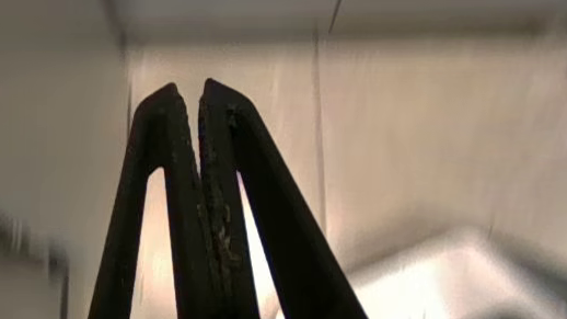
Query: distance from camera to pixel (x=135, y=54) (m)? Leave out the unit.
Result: 1.025
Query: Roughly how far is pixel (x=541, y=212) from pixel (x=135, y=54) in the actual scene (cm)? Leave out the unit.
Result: 62.8
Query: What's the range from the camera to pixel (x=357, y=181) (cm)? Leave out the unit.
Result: 111.0
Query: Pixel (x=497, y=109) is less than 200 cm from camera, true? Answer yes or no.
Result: yes
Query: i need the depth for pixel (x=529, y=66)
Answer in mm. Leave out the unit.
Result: 1148
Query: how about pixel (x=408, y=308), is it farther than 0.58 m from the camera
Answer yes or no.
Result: yes
